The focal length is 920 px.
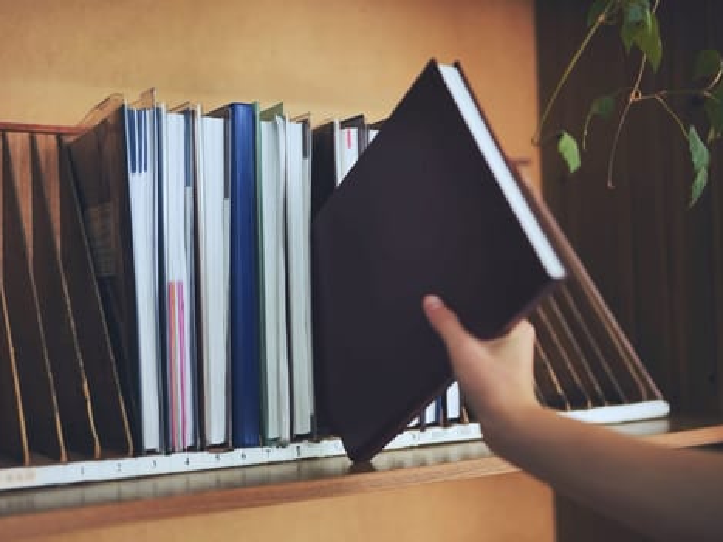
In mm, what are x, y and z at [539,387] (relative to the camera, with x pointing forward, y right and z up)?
(1116, 213, -140)

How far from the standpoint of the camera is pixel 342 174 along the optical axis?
2.95ft

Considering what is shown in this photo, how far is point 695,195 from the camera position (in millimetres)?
939

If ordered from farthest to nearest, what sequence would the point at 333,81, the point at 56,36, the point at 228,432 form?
the point at 333,81 → the point at 56,36 → the point at 228,432

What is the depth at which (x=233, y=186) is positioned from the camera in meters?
0.83

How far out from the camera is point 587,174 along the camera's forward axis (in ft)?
4.09

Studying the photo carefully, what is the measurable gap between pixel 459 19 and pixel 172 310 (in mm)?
673

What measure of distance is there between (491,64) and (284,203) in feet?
1.81

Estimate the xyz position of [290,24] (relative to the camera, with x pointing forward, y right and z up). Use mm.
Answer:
(1124, -87, 301)

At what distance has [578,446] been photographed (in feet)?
2.14

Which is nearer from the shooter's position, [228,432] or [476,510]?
[228,432]

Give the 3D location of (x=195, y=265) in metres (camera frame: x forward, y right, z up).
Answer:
(0.81, -0.15, 0.00)

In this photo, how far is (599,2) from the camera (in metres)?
0.96

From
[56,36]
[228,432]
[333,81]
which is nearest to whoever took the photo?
[228,432]

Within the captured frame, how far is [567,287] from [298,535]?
460 millimetres

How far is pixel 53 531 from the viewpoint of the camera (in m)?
0.62

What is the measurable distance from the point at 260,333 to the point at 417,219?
0.60ft

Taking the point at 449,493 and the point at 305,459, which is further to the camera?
the point at 449,493

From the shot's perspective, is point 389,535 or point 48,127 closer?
point 48,127

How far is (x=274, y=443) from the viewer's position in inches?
32.7

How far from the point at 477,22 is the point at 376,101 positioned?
208 mm

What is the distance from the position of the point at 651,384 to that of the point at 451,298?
46 centimetres

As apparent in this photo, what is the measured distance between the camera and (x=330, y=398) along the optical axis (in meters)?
0.85
